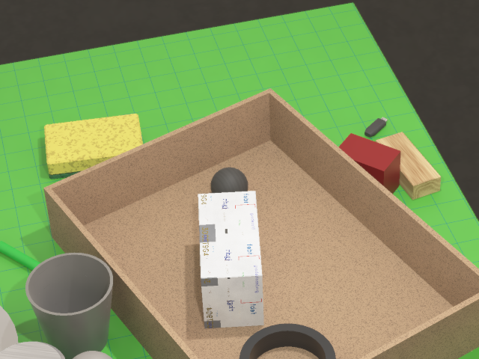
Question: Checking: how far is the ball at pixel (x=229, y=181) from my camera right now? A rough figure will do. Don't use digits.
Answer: one hundred fifty-five centimetres

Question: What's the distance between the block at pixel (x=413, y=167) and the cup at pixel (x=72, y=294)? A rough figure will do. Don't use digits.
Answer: forty-two centimetres

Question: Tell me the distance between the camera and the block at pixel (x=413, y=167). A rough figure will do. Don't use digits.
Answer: one hundred fifty-eight centimetres

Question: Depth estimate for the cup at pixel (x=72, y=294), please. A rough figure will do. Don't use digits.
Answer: one hundred forty-four centimetres

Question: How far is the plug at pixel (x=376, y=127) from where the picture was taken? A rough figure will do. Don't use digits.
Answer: one hundred sixty-six centimetres

